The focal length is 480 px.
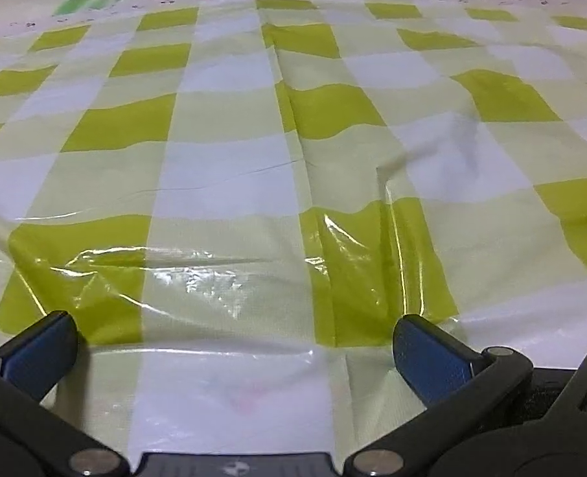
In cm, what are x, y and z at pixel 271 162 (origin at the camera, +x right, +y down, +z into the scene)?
(-0.9, -3.2, 20.4)

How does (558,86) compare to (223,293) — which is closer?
(223,293)

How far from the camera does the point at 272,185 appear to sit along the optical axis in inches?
7.60

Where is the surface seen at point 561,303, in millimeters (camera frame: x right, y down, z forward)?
(91, 23, 144)

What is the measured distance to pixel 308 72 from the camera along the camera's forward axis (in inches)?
11.27

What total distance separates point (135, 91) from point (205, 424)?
219mm

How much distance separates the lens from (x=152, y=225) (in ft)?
0.576

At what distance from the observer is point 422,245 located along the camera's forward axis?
0.548ft

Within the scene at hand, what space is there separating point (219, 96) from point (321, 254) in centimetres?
13.8

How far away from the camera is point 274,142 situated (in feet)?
0.714

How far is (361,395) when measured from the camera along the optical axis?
13.5cm

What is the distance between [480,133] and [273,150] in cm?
10.3

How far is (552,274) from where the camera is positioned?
0.153 metres

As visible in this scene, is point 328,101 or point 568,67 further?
point 568,67

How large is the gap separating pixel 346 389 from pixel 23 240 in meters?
0.130

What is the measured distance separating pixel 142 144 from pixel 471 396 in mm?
190

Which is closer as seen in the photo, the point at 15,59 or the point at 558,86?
the point at 558,86

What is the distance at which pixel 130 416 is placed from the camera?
0.420ft

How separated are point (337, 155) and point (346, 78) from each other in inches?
3.65

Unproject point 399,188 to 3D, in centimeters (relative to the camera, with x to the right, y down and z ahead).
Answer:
(4.2, -1.9, 18.8)

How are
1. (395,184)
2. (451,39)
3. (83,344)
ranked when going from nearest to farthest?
(83,344)
(395,184)
(451,39)

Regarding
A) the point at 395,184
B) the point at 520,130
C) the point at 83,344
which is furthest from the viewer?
the point at 520,130

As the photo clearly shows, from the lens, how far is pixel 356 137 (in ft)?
0.723
